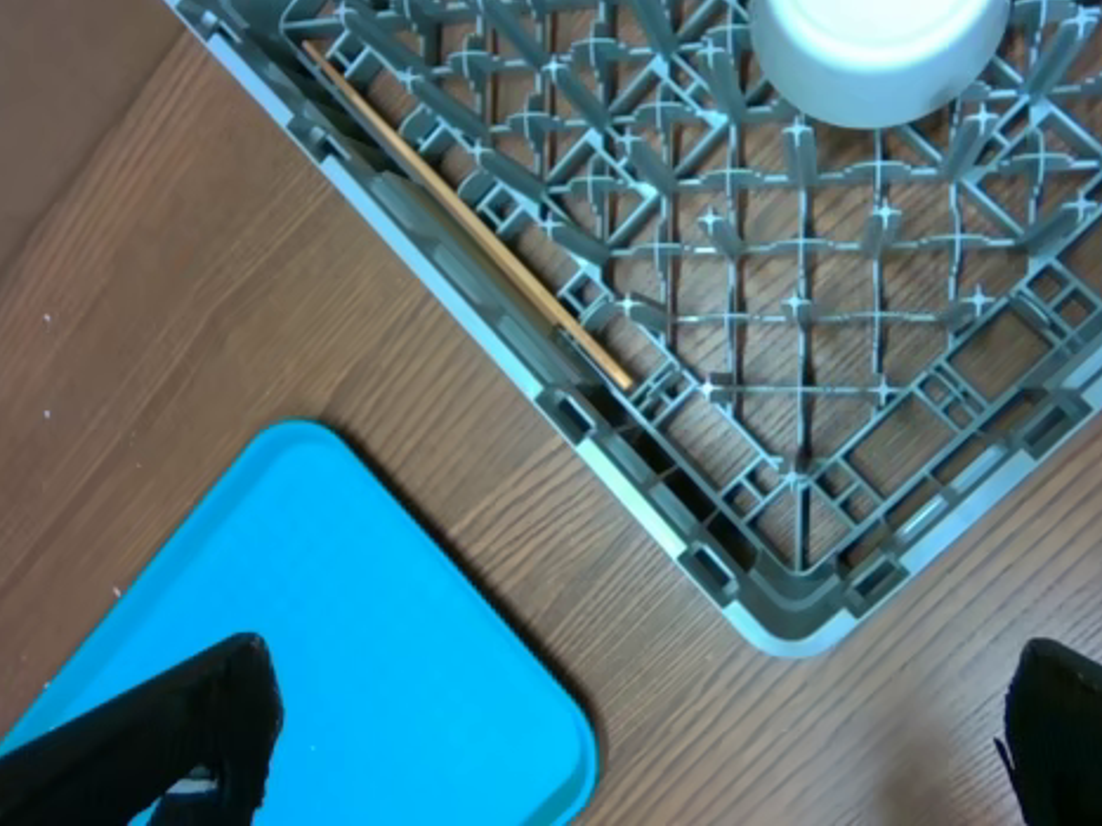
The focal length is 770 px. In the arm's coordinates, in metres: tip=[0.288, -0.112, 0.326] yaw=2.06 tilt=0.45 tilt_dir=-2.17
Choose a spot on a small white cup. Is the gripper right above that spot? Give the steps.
Small white cup: at (874, 46)
Spot straight below the gripper: (774, 446)
Error right in the image ≈ 0.043 m
Error up in the image ≈ 0.174 m
Image right, in the arm's axes = (cos(yaw), sin(yaw)) = (cos(2.06), sin(2.06)) = (-0.470, 0.883)
Image up, in the arm's axes = (-sin(yaw), cos(yaw)) = (-0.883, -0.470)
Move = error right · image right + error up · image up = 0.043 · (-0.470, 0.883) + 0.174 · (-0.883, -0.470) = (-0.174, -0.044) m
New position = tip + move = (0.288, -0.112) + (-0.174, -0.044) = (0.114, -0.156) m
Length of the move = √((-0.174)² + (-0.044)²) = 0.179 m
Lined up (within 0.02 m)? 0.179 ≥ 0.02, so no
